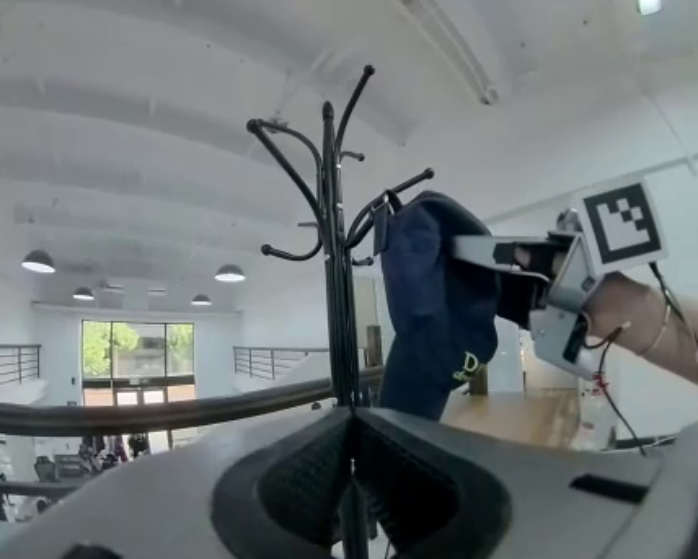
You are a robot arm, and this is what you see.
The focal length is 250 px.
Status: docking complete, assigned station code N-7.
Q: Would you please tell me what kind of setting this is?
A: A bright indoor space with high white ceilings
Q: What is the distance between the surface at (315,333) and the stand seen at (335,289), measured point to point, in feet? Just the number.
A: 13.8
Q: Compute the norm of the vector from the surface at (150,204) to the surface at (175,106). I need it in feet. Just the number.
A: 6.8
Q: The surface at (211,184) and the stand seen at (335,289): which one is nearer to the camera?
A: stand seen at (335,289)
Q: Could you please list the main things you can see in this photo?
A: I can see a black coat rack, a dark blue cap, a gripper device with a square black-and-white marker, part of an arm, railings, hanging lamps and a large window.
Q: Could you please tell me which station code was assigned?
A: The assigned station code is N-7.
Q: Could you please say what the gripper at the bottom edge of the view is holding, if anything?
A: Nothing that can be seen
